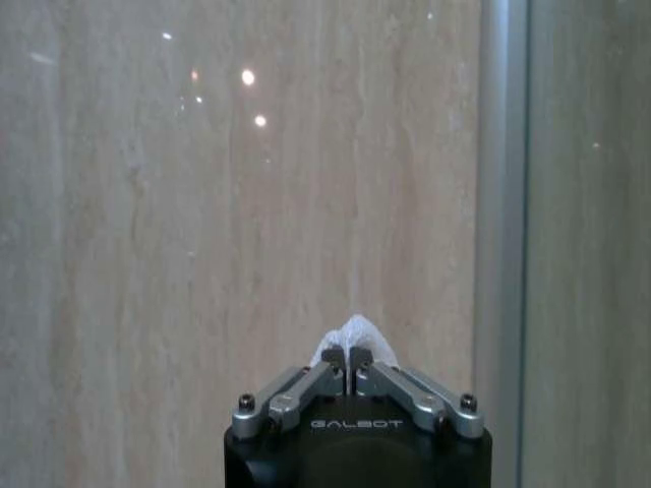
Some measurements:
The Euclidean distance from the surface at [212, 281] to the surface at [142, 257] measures 0.069 m.
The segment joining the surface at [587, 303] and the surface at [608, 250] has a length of 0.050 m.
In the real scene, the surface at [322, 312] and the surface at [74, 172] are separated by 0.264 m, point to point.
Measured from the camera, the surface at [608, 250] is 0.355 m away.
